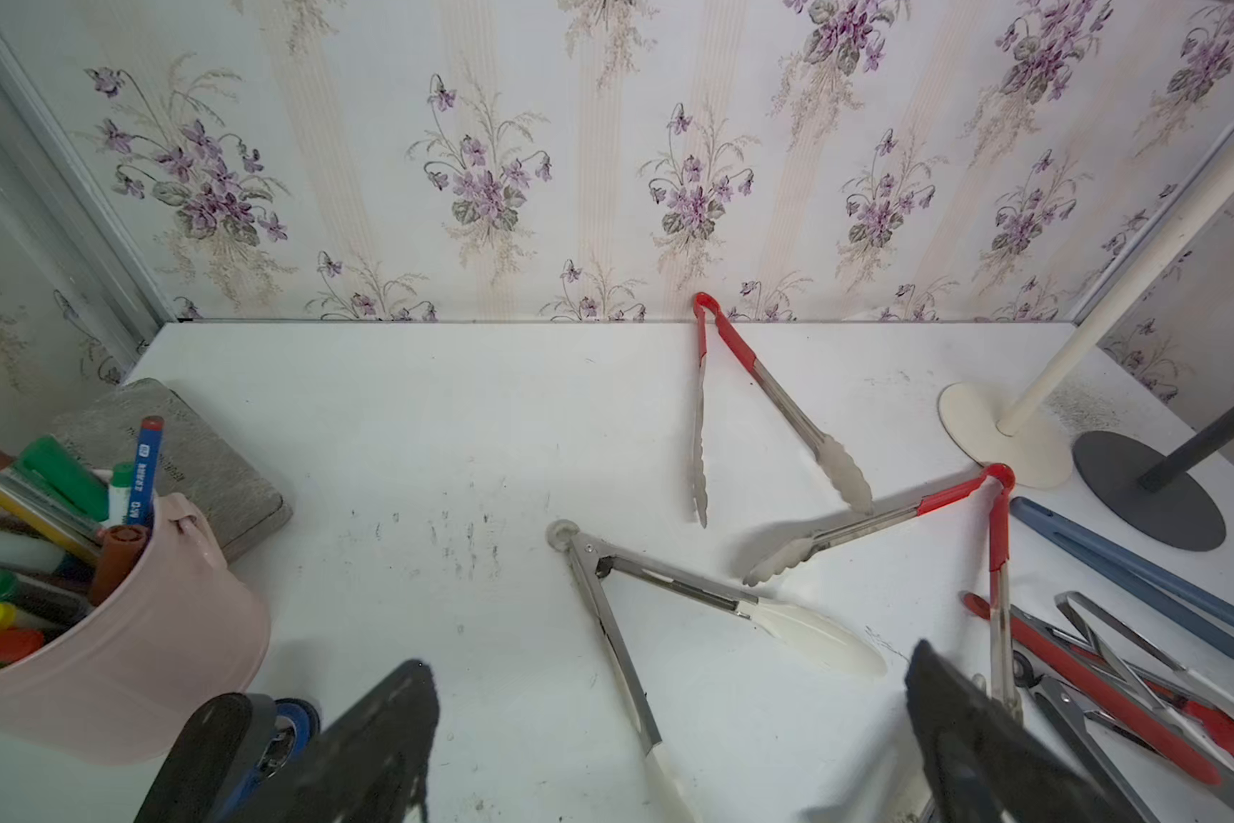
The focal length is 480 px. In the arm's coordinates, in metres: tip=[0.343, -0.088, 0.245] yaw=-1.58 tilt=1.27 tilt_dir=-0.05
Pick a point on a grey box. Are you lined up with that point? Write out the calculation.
Grey box: at (182, 462)
Where the gripper would land if lowered vertically: below the image
Gap right in the image ≈ -0.305 m
Gap up in the image ≈ 0.176 m
Image right, in the arm's axes = (cos(yaw), sin(yaw)) = (cos(-1.58), sin(-1.58)) = (-0.009, -1.000)
Image up, in the arm's axes = (-sin(yaw), cos(yaw)) = (1.000, -0.009)
Move = gap right × image right + gap up × image up = -0.305 × (-0.009, -1.000) + 0.176 × (1.000, -0.009) = (0.179, 0.303) m
Target = tip + move = (0.343, -0.088) + (0.179, 0.303) = (0.522, 0.215) m
Length of the move = √(0.179² + 0.303²) = 0.352 m
Lined up (within 0.02 m)? 0.352 ≥ 0.02, so no
